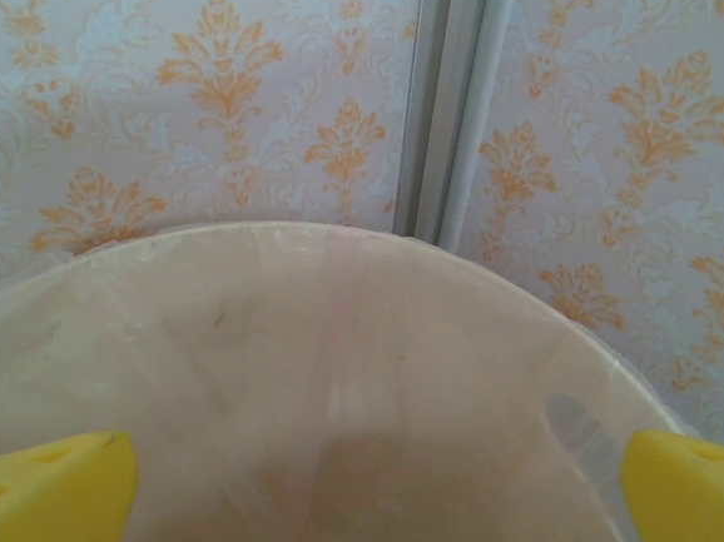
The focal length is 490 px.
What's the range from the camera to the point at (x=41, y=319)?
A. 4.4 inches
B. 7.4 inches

B.

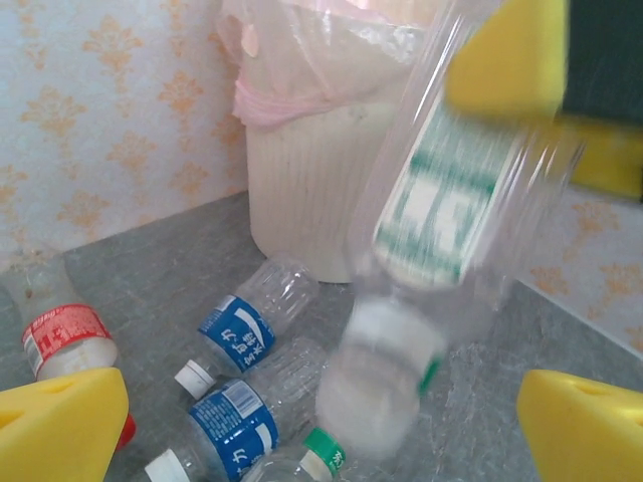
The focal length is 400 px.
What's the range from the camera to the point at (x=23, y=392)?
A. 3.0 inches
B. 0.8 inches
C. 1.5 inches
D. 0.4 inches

A.

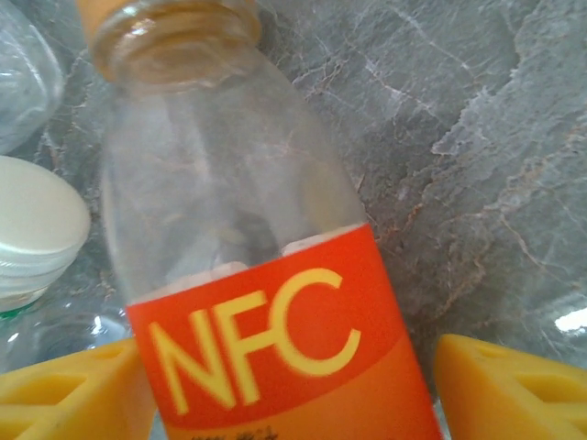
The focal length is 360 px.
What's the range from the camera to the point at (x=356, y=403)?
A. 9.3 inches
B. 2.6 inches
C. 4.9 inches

B.

